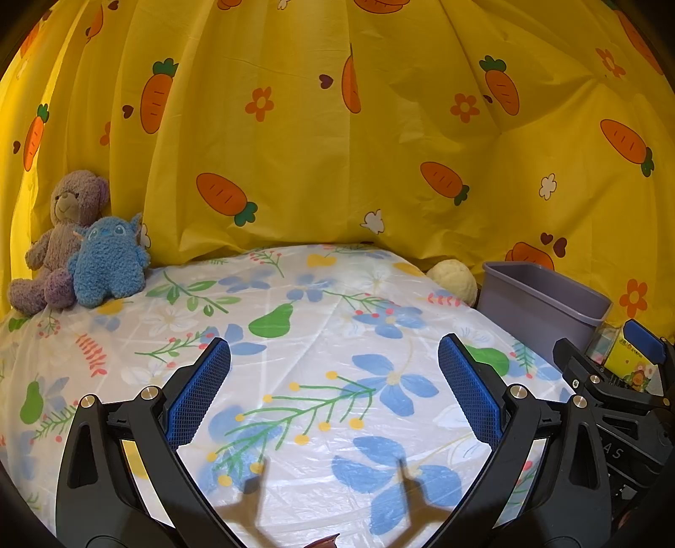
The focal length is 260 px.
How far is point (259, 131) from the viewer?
490 millimetres

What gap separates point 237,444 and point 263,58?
0.670 meters

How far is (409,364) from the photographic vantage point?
0.278m

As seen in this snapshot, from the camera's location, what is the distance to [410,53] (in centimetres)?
45.0

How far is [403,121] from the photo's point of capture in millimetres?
560

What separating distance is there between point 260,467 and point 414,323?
0.279 metres

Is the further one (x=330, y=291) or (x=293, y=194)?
(x=293, y=194)

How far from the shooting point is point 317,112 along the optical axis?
0.432 metres

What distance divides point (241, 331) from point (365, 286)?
0.225m

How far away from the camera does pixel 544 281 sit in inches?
16.29

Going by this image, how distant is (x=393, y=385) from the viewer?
0.813ft

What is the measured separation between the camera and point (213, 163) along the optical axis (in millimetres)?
495

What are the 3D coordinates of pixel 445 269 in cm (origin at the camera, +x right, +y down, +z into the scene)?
(25.9, 0.3, 56.2)

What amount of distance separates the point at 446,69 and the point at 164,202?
0.711 meters

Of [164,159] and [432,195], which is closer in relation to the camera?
[164,159]

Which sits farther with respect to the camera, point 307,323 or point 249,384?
point 307,323

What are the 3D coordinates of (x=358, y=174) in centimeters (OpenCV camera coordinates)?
(5.0, -19.0, 49.4)

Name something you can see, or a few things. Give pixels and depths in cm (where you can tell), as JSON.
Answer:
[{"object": "blue plush", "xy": [108, 266]}, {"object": "small reddish scrap", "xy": [323, 542]}, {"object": "cream plush ball", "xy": [454, 278], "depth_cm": 54.1}, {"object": "purple teddy bear", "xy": [63, 236]}]
